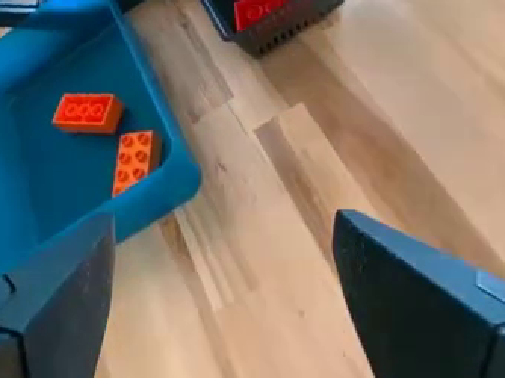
To line up with the orange block at [88, 112], the gripper must shift left.
The along-axis distance from the fingertips to the orange block at [88, 112] works out to 338 mm.
